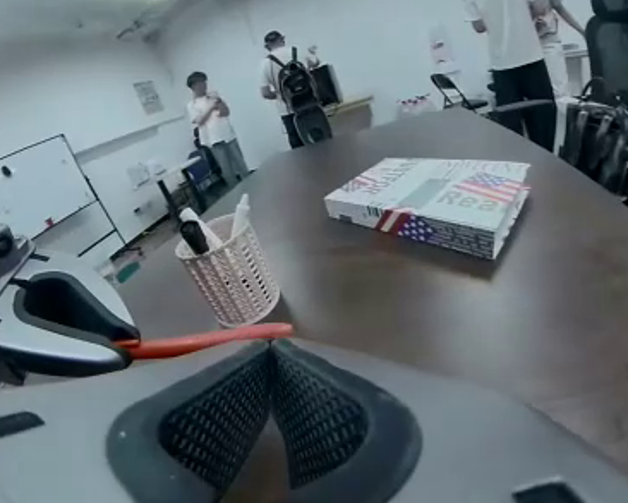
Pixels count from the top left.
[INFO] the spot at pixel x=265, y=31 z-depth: 2.87 meters
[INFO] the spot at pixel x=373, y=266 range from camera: 0.31 meters
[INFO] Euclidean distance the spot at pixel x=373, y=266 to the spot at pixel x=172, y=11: 5.06 meters
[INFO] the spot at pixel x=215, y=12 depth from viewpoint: 2.77 meters
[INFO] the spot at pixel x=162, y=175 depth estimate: 2.61 meters
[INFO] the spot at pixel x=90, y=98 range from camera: 2.28 meters
